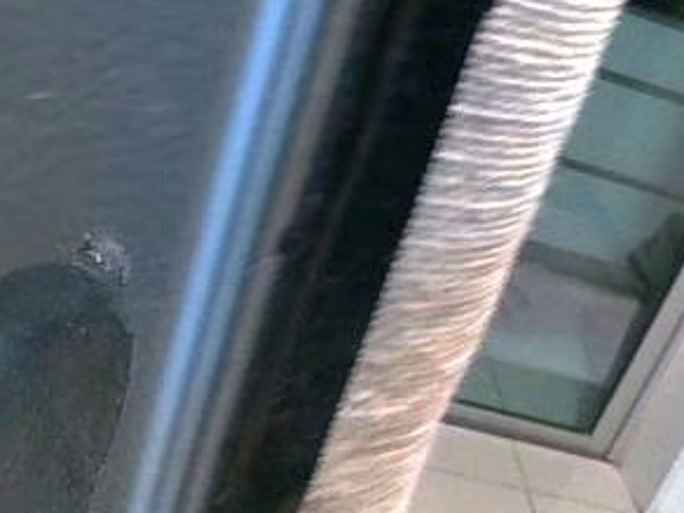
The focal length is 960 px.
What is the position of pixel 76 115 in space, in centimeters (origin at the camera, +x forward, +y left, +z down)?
(10.7, 3.0, -1.6)

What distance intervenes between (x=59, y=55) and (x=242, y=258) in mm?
31

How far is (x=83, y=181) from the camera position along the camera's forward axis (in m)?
0.11

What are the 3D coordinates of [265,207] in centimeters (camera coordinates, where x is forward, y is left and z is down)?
(10.7, 0.8, -0.6)

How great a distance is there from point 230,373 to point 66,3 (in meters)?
0.05

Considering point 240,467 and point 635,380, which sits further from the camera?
point 635,380

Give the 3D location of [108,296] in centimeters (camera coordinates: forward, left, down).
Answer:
(10.1, 2.4, 0.4)

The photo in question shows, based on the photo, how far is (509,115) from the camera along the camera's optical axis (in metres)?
0.10

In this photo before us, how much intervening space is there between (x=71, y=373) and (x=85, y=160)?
33 millimetres

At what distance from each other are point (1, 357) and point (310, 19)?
46 mm

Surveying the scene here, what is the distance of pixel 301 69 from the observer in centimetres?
9.9

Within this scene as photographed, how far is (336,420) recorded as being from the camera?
4.77 inches

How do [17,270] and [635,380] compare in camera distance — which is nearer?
[17,270]

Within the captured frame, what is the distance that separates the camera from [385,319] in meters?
0.11

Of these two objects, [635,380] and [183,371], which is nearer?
[183,371]

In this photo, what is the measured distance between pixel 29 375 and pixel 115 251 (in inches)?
1.48

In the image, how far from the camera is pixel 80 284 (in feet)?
0.30

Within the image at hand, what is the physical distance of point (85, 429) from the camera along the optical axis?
3.61 inches

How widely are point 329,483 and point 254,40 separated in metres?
0.06

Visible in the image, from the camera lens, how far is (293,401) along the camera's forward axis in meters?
0.12

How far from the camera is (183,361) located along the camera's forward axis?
0.12 meters
